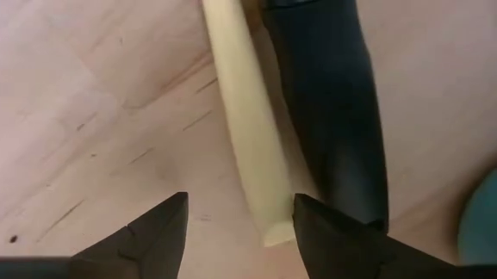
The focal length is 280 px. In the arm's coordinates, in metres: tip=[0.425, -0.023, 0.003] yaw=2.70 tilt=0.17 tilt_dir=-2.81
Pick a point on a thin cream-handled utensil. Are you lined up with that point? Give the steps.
Thin cream-handled utensil: pixel (246, 129)
Where the gripper would land: (244, 200)
Gap right in the picture ≈ 0.001 m
Gap up in the picture ≈ 0.029 m
Picture right, in the arm's axes = (cos(yaw), sin(yaw)) = (cos(2.70), sin(2.70)) = (-0.904, 0.427)
Picture up, in the arm's axes = (-sin(yaw), cos(yaw)) = (-0.427, -0.904)
Move = gap right × picture right + gap up × picture up = 0.001 × (-0.904, 0.427) + 0.029 × (-0.427, -0.904) = (-0.013, -0.026) m
Goal = tip + move = (0.425, -0.023) + (-0.013, -0.026) = (0.412, -0.049) m
Length of the move = √((-0.013)² + (-0.026)²) = 0.029 m
Lined up (within 0.02 m)? 0.029 ≥ 0.02, so no
